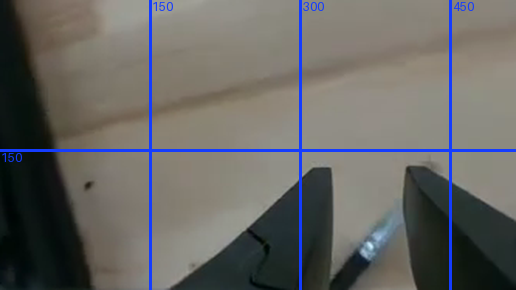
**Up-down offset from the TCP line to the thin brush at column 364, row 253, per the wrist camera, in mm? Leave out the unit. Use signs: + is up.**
-46

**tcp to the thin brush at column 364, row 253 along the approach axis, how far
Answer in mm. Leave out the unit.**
37

